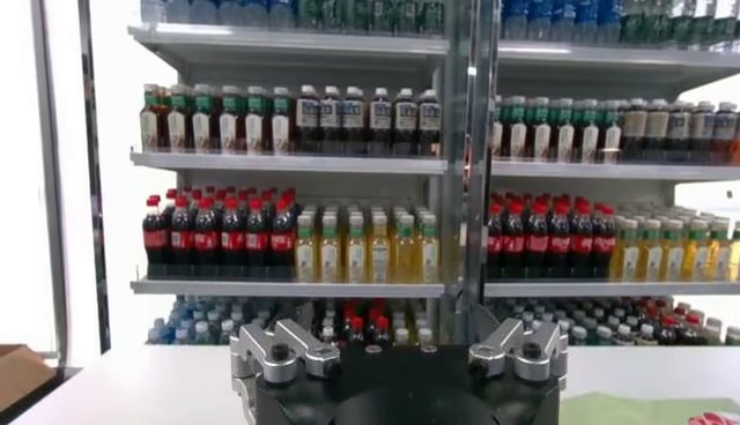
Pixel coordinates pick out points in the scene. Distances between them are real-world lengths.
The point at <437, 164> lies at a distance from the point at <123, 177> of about 138.3 centimeters.
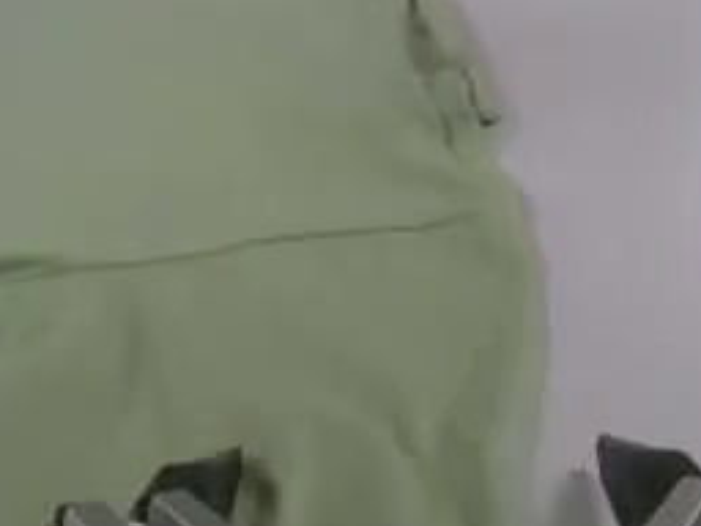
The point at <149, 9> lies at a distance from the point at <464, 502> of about 39.0 centimeters.
